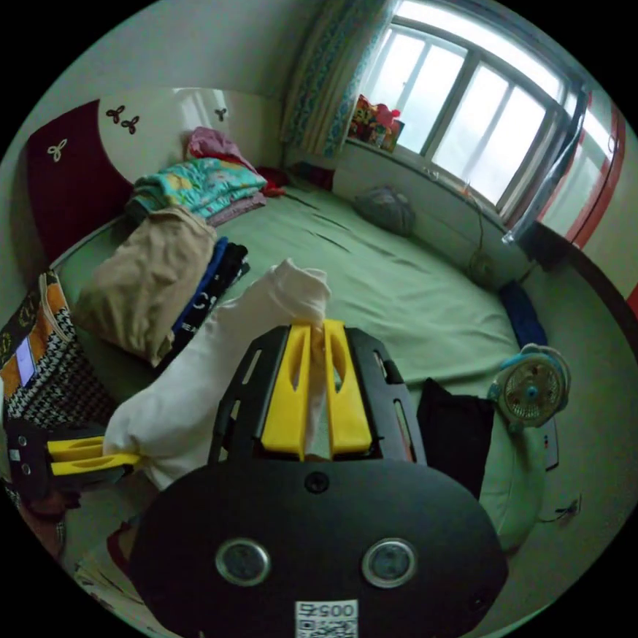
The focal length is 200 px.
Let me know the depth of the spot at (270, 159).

136 centimeters

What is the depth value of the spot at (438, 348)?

69 centimeters

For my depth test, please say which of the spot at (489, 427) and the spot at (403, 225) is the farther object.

The spot at (403, 225)

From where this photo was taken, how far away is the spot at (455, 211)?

123 centimeters

